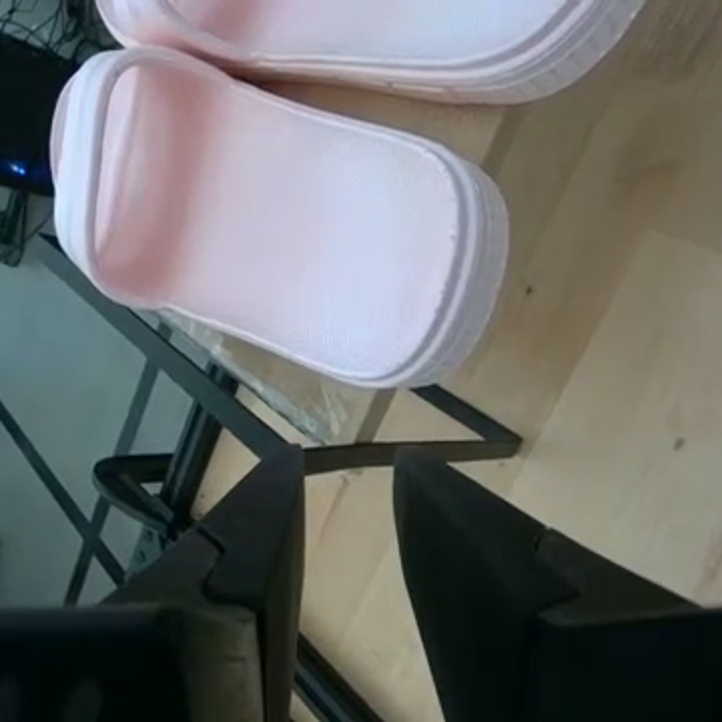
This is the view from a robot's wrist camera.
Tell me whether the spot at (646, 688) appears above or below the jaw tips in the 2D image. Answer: below
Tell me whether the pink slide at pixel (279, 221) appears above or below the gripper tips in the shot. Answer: above
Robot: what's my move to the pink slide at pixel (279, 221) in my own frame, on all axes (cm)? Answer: left 1.5, up 2.6, forward 12.7
